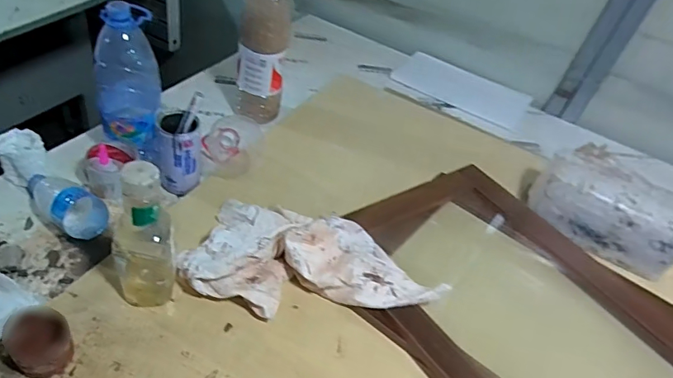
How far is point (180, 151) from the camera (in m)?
0.719
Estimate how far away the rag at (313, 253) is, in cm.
65.6
